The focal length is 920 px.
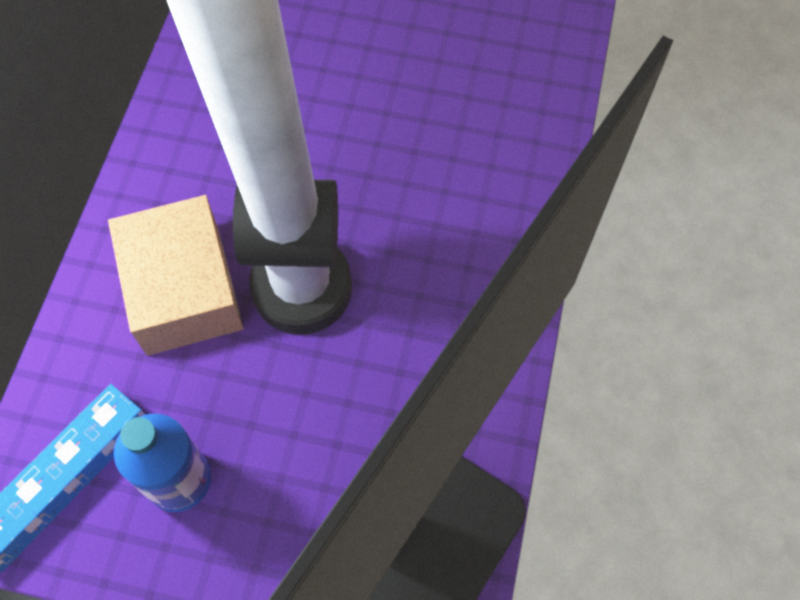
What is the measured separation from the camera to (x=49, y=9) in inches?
58.13

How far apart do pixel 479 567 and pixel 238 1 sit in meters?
0.610

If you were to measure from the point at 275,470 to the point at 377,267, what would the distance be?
0.857ft

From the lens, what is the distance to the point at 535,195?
1.112 metres

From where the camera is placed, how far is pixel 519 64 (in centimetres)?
119.4

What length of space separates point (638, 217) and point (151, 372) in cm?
133.8

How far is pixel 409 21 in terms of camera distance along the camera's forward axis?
4.013ft

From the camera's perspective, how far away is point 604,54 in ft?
3.942

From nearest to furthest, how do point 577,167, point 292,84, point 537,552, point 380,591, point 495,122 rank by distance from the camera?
point 577,167
point 292,84
point 380,591
point 495,122
point 537,552

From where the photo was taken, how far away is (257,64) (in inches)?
23.59

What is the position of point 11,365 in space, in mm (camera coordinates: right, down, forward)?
(-672, 113, 1596)

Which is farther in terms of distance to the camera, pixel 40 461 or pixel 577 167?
pixel 40 461

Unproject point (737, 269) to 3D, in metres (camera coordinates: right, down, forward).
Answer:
(0.732, -0.066, 2.000)

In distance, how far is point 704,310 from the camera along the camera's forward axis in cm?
195.9

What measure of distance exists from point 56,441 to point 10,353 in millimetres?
717

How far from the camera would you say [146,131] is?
1149mm

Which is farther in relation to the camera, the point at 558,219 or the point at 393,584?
the point at 393,584

